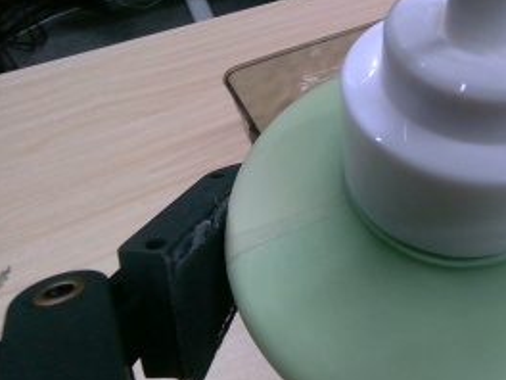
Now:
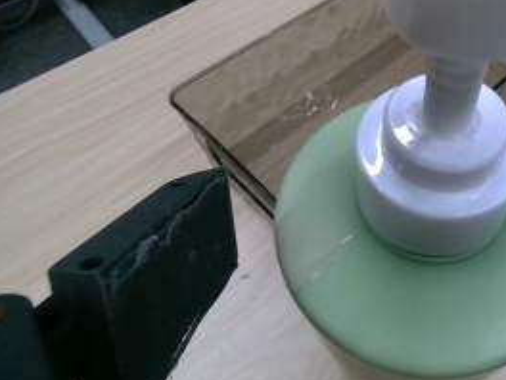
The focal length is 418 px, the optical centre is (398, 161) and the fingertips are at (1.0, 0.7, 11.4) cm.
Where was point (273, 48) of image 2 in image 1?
[342, 48]
